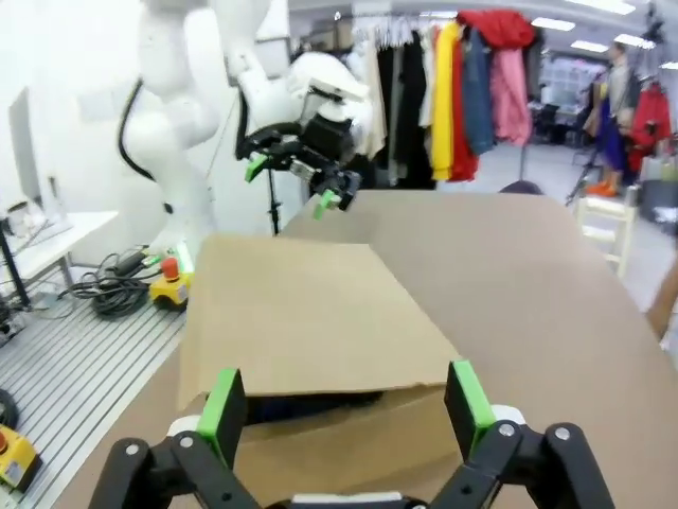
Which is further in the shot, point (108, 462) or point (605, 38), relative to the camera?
point (605, 38)

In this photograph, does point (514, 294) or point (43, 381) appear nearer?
point (514, 294)

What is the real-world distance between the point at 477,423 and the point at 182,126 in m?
0.80

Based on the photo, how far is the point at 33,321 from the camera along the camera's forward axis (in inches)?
28.23

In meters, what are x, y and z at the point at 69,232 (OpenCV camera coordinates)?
(-0.834, -0.088, 0.976)

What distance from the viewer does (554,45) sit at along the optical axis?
13.582 ft

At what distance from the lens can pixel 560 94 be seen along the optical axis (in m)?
4.45

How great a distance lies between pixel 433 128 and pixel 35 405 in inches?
68.70

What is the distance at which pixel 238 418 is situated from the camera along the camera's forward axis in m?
0.12

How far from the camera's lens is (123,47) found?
66.07 inches

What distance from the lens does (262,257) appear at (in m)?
0.37

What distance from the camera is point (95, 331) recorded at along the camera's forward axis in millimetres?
680

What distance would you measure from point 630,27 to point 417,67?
4623mm

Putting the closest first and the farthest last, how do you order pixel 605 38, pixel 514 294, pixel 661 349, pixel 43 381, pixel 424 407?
pixel 424 407 → pixel 661 349 → pixel 514 294 → pixel 43 381 → pixel 605 38

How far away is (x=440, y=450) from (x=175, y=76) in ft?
2.72

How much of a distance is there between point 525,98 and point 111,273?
1.89m

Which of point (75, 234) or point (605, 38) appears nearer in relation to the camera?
point (75, 234)

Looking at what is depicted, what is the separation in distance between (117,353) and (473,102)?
1.68 metres

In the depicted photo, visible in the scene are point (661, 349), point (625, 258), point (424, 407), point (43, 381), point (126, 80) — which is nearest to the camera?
point (424, 407)

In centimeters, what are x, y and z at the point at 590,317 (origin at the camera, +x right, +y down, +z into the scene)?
(31.6, 7.1, 40.8)

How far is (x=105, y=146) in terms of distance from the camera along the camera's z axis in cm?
194.0

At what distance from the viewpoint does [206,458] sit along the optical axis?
0.09 metres

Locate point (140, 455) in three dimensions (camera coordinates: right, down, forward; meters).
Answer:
(-0.053, 0.052, 0.084)
